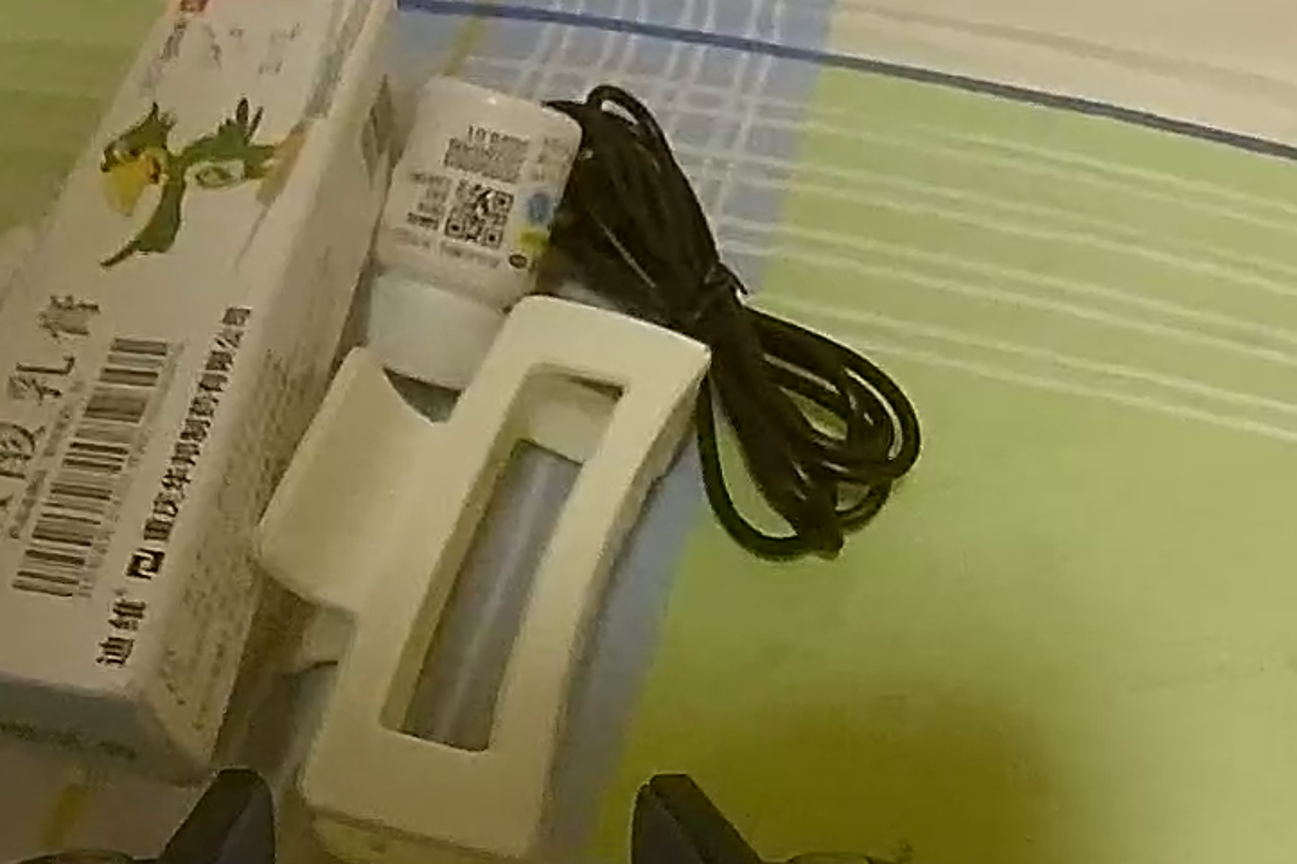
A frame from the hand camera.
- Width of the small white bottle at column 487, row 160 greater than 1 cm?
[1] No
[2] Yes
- 2
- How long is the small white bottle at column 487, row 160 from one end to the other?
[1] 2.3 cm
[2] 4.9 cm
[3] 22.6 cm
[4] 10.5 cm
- 2
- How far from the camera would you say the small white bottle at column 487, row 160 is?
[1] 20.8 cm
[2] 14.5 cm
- 1
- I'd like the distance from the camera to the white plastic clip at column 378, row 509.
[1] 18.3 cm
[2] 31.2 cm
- 1
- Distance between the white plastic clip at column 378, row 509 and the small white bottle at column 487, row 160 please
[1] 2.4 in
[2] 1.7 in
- 1
